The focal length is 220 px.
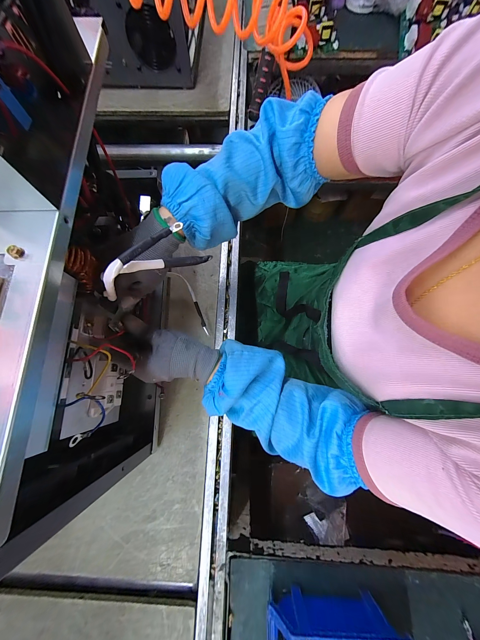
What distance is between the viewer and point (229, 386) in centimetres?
27.1

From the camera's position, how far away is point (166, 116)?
0.630 m

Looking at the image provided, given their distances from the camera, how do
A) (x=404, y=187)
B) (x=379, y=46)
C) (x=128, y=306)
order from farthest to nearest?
1. (x=379, y=46)
2. (x=128, y=306)
3. (x=404, y=187)

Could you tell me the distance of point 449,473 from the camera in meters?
0.160

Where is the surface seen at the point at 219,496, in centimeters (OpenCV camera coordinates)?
(-3.6, 30.1, 38.2)

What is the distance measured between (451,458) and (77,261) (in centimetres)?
38.9

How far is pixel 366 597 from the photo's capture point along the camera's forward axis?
310mm

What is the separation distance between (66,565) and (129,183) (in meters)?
0.664

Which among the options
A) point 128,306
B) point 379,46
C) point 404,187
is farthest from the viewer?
point 379,46

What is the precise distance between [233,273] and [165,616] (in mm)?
579

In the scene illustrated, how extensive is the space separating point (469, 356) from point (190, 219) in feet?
0.943

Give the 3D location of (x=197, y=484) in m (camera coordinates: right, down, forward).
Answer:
(-0.073, 0.281, 0.384)

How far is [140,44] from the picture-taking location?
53.5 centimetres

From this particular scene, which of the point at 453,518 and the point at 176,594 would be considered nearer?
the point at 453,518

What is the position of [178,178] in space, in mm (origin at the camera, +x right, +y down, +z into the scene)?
(-71, -165, 261)

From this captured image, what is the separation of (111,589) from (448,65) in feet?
2.427

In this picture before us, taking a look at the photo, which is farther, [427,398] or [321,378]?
[321,378]

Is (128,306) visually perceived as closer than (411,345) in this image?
No

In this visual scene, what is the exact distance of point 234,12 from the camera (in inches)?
12.28

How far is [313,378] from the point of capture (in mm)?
441

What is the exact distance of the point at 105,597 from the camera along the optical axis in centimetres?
35.1

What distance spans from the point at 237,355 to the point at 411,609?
1.430ft

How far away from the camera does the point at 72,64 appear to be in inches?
8.72
